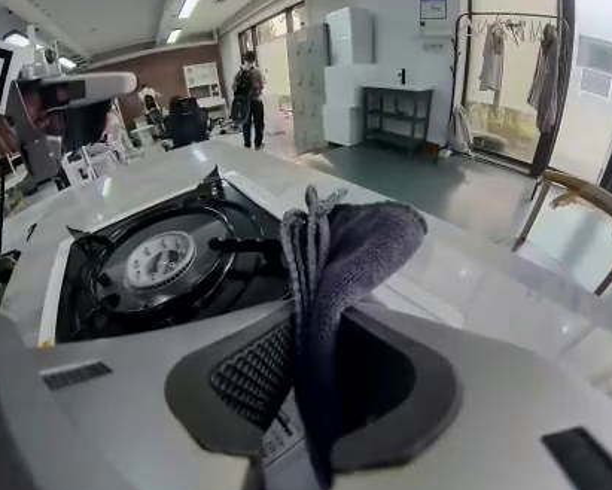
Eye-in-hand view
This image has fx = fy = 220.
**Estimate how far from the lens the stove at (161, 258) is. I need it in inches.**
7.6

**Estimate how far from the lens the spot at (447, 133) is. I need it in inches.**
73.1

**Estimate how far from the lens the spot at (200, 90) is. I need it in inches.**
187.6

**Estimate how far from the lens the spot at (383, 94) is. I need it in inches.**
76.3

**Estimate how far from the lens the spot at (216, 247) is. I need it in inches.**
6.8

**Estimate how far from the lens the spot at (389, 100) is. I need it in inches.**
85.6

